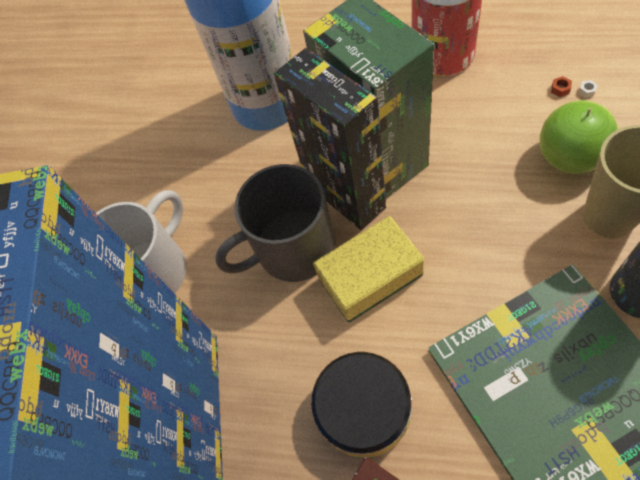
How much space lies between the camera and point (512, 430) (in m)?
0.48

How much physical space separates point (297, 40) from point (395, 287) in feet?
1.20

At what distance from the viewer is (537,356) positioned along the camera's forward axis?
0.50m

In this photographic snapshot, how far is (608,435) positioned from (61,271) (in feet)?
1.41

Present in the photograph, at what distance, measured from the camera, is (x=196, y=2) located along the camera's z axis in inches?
20.40

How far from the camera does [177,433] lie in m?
0.42

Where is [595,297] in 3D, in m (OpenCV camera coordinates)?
(0.249, 0.052, 0.519)

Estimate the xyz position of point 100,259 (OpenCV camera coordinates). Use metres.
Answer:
(-0.131, 0.012, 0.343)

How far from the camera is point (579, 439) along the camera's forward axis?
0.47 metres

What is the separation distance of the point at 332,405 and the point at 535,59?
0.46m

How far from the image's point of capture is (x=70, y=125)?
0.72m

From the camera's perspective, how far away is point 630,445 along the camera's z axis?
0.46 m

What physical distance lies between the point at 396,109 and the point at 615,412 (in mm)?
312

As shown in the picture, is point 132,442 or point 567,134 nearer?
point 132,442

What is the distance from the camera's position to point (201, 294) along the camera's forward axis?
0.59 m

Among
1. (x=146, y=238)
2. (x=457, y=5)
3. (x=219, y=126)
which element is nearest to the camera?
(x=457, y=5)

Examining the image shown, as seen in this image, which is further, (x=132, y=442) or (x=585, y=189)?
(x=585, y=189)
